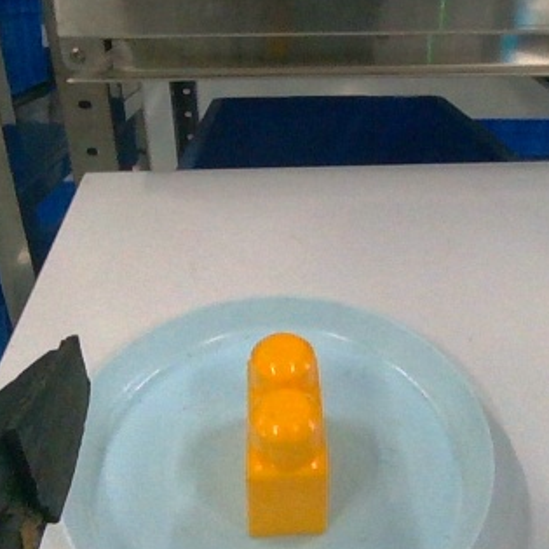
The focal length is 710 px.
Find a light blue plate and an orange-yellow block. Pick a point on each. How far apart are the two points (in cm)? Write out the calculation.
Light blue plate: at (152, 516), depth ≈ 27.8 cm
Orange-yellow block: at (288, 455), depth ≈ 25.0 cm
Difference across the image ≈ 6.3 cm
Depth difference = 27.8 − 25.0 = 2.8 cm
Straight-line distance = √(difference across the image² + depth difference²) = √(6.3² + 2.8²) = 6.9 cm
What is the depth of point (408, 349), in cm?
35.0
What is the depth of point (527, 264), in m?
0.44
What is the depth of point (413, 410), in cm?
32.8
